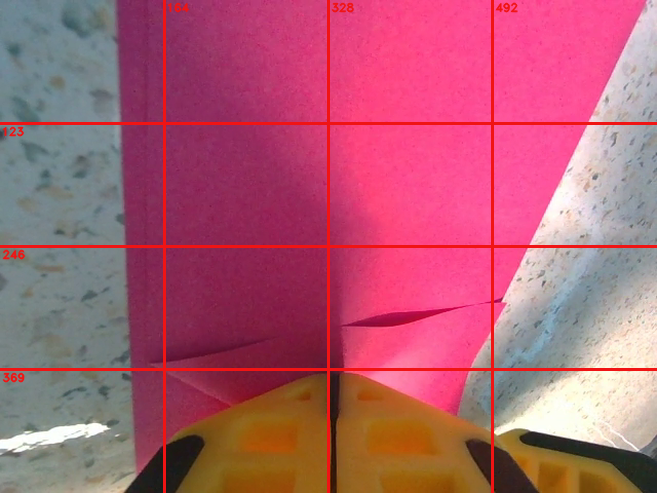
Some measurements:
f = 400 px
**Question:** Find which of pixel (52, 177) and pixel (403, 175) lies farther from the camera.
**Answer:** Pixel (403, 175)

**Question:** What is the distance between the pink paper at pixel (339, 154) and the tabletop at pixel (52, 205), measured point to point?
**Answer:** 4.1 cm

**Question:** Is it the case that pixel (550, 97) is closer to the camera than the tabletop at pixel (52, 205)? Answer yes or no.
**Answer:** No

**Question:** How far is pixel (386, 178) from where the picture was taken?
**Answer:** 7.4 cm

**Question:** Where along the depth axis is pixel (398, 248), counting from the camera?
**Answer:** 8.4 cm

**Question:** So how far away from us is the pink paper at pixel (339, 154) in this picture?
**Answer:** 6.7 cm

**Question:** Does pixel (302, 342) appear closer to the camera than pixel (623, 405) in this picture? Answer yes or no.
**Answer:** Yes

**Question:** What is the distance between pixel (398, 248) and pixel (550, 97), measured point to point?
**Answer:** 4.7 cm

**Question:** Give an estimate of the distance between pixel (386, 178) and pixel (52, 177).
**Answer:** 5.1 cm

